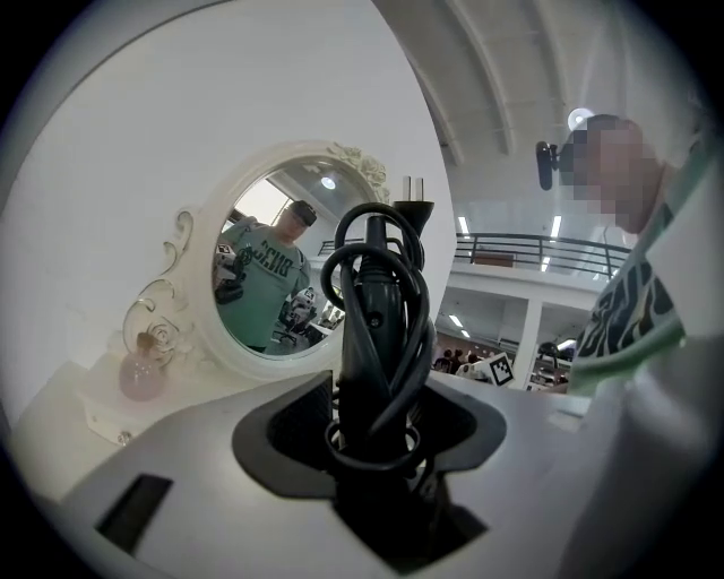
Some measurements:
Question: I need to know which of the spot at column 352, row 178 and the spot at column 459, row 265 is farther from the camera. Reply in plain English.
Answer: Looks like the spot at column 459, row 265.

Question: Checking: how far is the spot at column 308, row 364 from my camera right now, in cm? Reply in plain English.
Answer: About 44.1 cm from the camera.

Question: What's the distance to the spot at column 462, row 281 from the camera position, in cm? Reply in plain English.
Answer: Around 279.8 cm.

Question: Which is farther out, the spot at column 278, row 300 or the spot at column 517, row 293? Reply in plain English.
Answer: I'd go with the spot at column 517, row 293.

